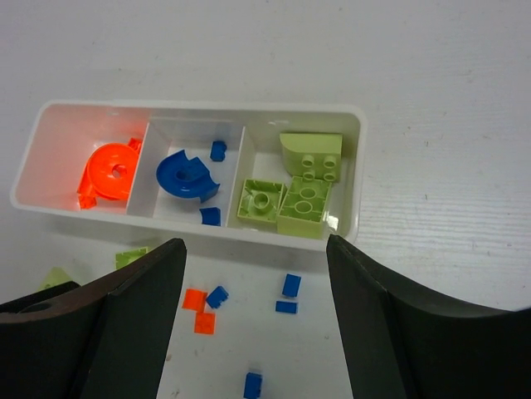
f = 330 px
estimated width of the white tray at pixel (70, 129) - 9.6 cm
camera range to the orange disc - 28.5 cm
lens-to-white tray at pixel (70, 129) distance - 30.6 cm
